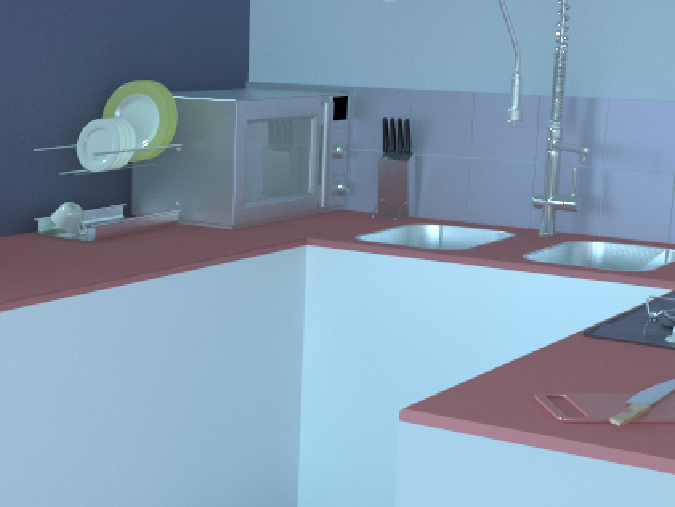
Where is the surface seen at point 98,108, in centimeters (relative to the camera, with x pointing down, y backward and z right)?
(-40, -391, -66)

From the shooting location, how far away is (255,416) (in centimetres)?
366

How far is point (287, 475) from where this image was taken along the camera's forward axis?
3.83m

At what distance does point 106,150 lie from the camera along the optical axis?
3.69 meters

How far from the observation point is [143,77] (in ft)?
13.3

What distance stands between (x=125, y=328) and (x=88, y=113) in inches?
36.9

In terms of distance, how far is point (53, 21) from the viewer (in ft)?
12.2

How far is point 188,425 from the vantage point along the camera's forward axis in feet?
11.1

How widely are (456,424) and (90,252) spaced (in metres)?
1.58

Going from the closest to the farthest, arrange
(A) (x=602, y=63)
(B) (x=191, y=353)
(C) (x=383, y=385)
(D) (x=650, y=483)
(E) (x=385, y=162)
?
1. (D) (x=650, y=483)
2. (B) (x=191, y=353)
3. (C) (x=383, y=385)
4. (A) (x=602, y=63)
5. (E) (x=385, y=162)

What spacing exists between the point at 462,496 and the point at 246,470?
1635mm

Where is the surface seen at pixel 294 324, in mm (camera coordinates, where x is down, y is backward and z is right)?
(190, -3774, -115)

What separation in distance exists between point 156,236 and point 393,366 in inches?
27.8

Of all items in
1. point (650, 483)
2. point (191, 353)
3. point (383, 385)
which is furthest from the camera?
point (383, 385)

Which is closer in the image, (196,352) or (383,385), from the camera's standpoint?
(196,352)

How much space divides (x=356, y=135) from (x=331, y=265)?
0.71m

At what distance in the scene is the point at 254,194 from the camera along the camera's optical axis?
396 centimetres

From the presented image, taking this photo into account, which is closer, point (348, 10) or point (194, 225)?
point (194, 225)

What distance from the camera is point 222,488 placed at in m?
3.56

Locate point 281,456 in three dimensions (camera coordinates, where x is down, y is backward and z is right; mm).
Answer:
(544, -3792, -150)

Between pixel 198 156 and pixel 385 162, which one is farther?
pixel 385 162

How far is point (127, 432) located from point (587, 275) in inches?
44.7

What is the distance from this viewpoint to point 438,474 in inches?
82.5
